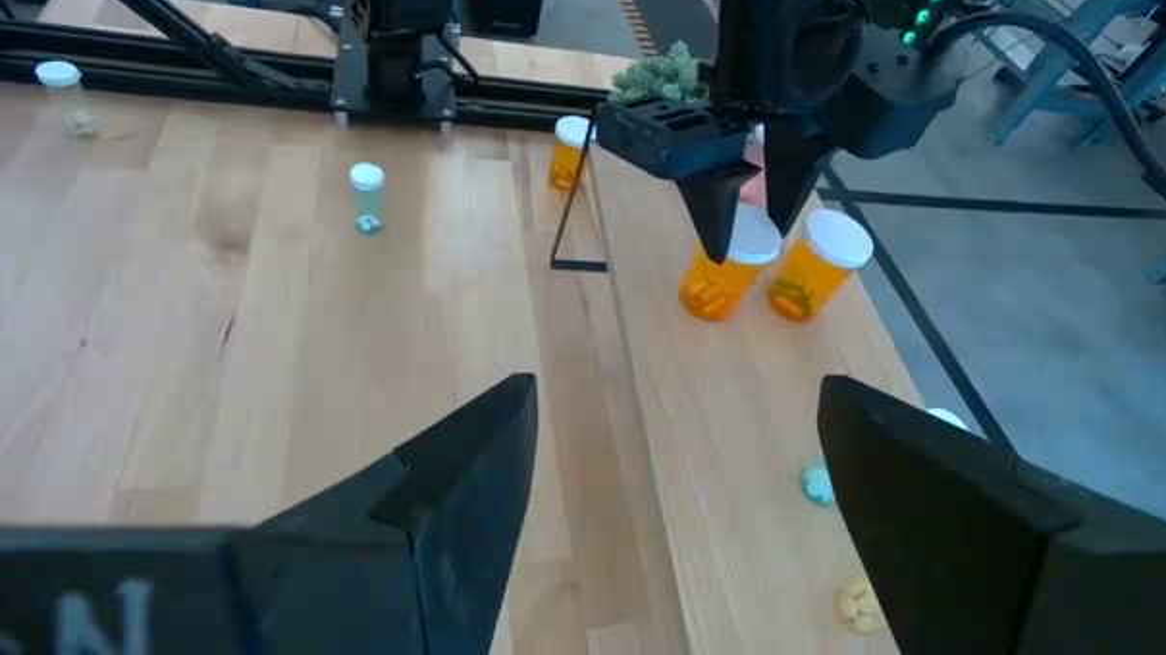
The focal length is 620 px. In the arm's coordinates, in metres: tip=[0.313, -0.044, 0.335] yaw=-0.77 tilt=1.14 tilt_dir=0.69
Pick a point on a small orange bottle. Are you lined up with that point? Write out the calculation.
Small orange bottle: at (717, 286)
Spot straight below the gripper: below the image
Offset right in the image ~ 0.095 m
Offset up in the image ~ 0.218 m
Image right, in the arm's axes = (cos(yaw), sin(yaw)) = (cos(-0.77), sin(-0.77)) = (0.718, -0.696)
Image up, in the arm's axes = (-sin(yaw), cos(yaw)) = (0.696, 0.718)
Move = offset right * image right + offset up * image up = 0.095 * (0.718, -0.696) + 0.218 * (0.696, 0.718) = (0.220, 0.090) m
Goal = tip + move = (0.313, -0.044) + (0.220, 0.090) = (0.533, 0.046) m
Length of the move = sqrt(0.220**2 + 0.090**2) = 0.238 m
Lined up (within 0.02 m)? 0.238 >= 0.02, so no
